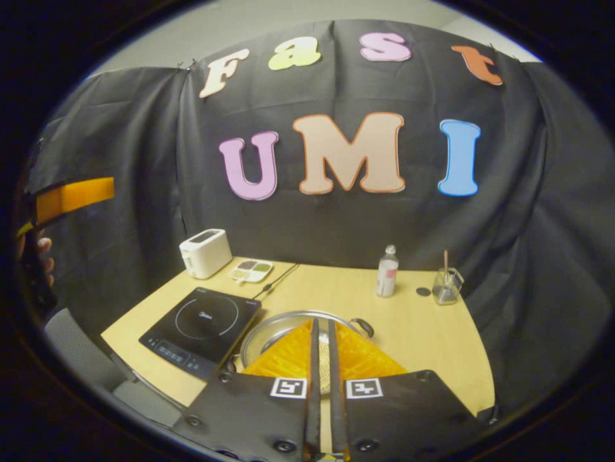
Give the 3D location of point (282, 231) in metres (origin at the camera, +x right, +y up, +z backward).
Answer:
(-0.102, -0.001, -0.820)

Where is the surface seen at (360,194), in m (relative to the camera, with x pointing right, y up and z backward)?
(0.182, 0.142, -0.678)

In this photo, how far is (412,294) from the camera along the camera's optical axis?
60.5 cm

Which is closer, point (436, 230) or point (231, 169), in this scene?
point (436, 230)

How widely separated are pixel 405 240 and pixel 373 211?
179 millimetres

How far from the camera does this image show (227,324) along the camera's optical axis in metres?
0.461

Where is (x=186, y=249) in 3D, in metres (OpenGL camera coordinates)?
(-0.467, -0.078, -0.691)

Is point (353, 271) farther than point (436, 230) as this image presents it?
Yes

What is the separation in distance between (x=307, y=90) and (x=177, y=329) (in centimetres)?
95.5

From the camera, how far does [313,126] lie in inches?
24.67

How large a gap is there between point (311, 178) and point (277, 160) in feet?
0.497

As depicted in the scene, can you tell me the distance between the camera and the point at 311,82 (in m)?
0.565

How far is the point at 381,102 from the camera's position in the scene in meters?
0.531

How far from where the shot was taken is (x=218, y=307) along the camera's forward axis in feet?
1.718

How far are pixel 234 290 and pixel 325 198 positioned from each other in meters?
0.502

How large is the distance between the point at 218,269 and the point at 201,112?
0.800 m

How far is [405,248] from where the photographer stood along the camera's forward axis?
70.6cm

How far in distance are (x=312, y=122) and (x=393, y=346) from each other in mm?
810

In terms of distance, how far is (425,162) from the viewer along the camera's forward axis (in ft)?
1.868

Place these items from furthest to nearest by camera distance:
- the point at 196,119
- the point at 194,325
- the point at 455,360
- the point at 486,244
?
1. the point at 196,119
2. the point at 486,244
3. the point at 194,325
4. the point at 455,360

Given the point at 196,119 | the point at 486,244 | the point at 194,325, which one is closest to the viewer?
the point at 194,325

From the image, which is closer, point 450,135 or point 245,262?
point 450,135

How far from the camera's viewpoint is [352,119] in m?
0.584
